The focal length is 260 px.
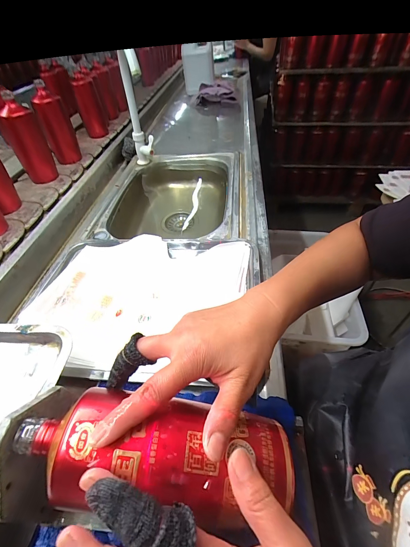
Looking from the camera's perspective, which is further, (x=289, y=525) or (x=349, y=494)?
(x=349, y=494)

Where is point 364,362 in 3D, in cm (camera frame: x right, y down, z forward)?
(22.6, 12.6, 37.6)

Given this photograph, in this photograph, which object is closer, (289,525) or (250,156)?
(289,525)

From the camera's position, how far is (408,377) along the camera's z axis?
21.7cm

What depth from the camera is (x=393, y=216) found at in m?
0.303

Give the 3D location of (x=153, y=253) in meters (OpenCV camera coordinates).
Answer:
(-0.100, -0.039, 0.516)

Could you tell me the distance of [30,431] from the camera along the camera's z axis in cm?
20.8

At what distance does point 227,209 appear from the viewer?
62.2 centimetres

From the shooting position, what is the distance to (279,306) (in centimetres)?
24.0

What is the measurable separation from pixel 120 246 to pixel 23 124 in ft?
1.525

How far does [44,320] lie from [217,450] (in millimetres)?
358

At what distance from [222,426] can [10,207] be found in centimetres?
73.1

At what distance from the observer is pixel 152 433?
0.190 meters

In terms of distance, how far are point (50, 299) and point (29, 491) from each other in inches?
12.04

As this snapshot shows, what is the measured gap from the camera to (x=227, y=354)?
21.1cm

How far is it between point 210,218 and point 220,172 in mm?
222

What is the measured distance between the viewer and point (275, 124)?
153.5cm

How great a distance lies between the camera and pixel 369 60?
1.243 m

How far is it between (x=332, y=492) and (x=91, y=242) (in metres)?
0.553

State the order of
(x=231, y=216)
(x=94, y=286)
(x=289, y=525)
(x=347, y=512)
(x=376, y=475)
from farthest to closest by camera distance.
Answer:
(x=231, y=216) → (x=94, y=286) → (x=347, y=512) → (x=376, y=475) → (x=289, y=525)

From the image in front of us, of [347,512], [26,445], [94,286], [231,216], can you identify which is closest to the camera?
[26,445]

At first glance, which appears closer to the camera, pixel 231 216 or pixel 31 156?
pixel 231 216

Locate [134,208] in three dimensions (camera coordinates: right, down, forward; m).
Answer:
(-0.214, -0.200, 0.811)
